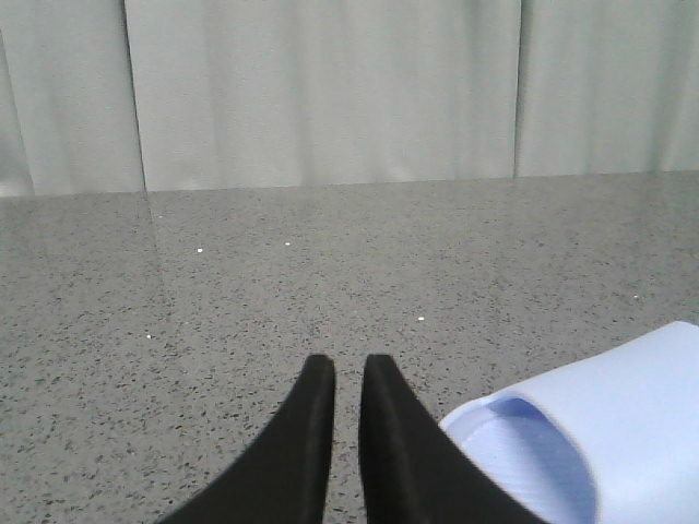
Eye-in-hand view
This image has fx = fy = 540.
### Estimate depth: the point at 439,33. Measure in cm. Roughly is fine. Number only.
59

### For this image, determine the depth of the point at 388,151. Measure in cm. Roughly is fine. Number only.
63

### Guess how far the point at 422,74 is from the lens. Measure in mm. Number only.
603

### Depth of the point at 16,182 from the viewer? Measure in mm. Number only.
588

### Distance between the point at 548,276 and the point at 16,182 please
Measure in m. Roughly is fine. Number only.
0.55

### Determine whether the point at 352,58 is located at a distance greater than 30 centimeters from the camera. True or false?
true

